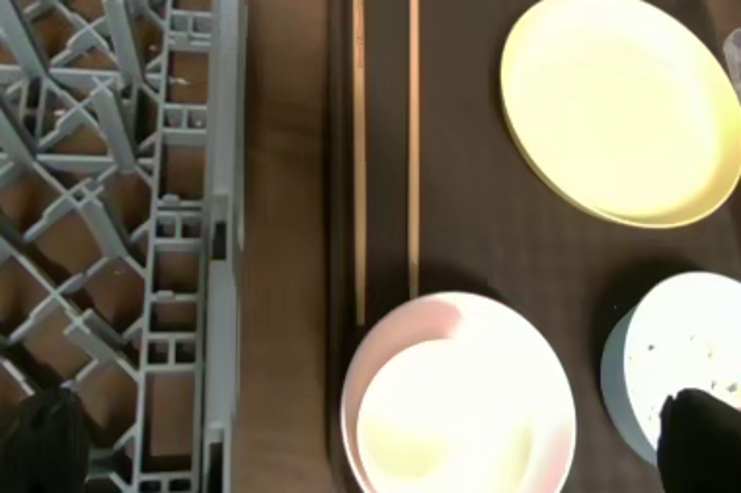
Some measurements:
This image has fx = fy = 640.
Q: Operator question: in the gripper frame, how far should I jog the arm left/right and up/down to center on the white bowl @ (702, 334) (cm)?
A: To line the gripper up with the white bowl @ (702, 334) in its own frame, it should move 21.2 cm to the right and 17.8 cm down.
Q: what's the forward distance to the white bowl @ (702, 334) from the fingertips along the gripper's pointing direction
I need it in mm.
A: 251 mm or so.
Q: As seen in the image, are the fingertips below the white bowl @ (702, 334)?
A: Yes.
